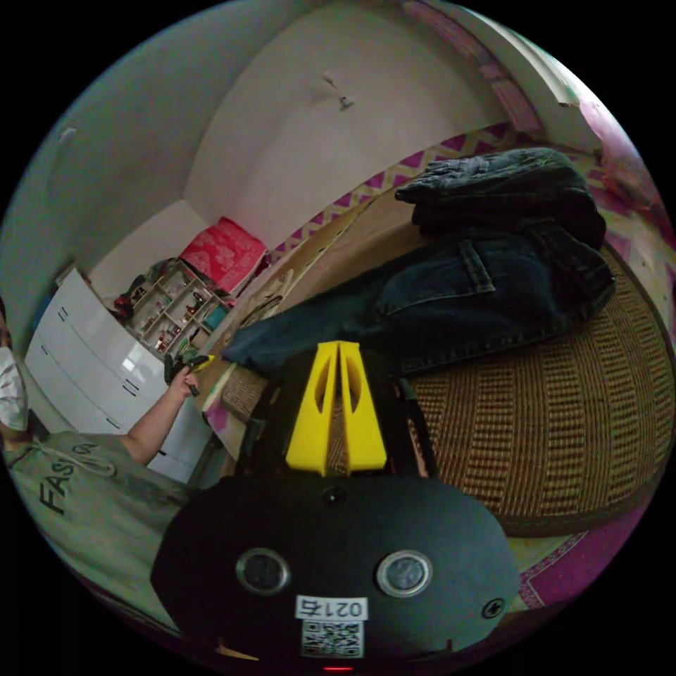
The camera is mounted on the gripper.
> In this picture, how far from the camera is the spot at pixel (216, 265)? (in m) Digits only.
2.41
> Report the depth value at the spot at pixel (233, 268). (in m) Digits only.
2.54
> Is the spot at pixel (232, 260) nearer to the point the photo was taken from than the spot at pixel (247, 354)? (Y/N)
N.
> In three-dimensional space, how far apart are the spot at pixel (218, 270) and the spot at pixel (247, 354)? (in m) Digits only.
2.55
> Would you say the spot at pixel (218, 270) lies more than 1.5 m from where the camera is? (Y/N)
Y.
> Quick check: how far is the spot at pixel (227, 249) from the spot at pixel (216, 265)? (in m) Digits only.
0.29
